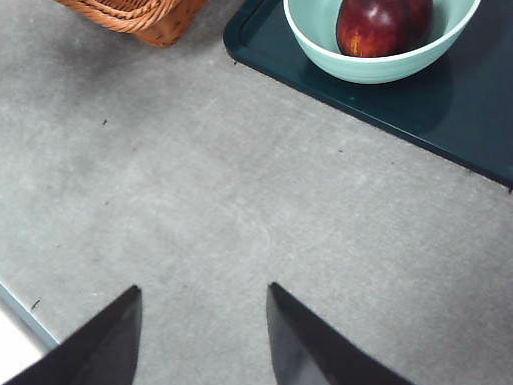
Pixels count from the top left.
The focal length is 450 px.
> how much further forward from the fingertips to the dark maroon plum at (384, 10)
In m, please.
The dark maroon plum at (384, 10): 0.201 meters.
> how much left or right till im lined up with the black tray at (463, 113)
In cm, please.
Approximately 17.2 centimeters to the right.
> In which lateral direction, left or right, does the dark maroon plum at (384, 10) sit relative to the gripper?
For the dark maroon plum at (384, 10), it's right.
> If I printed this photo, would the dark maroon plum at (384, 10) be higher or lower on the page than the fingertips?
The dark maroon plum at (384, 10) is higher in the photo.
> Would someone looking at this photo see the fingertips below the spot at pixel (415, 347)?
No.
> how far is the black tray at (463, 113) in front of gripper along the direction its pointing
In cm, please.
Close to 19.2 centimeters.
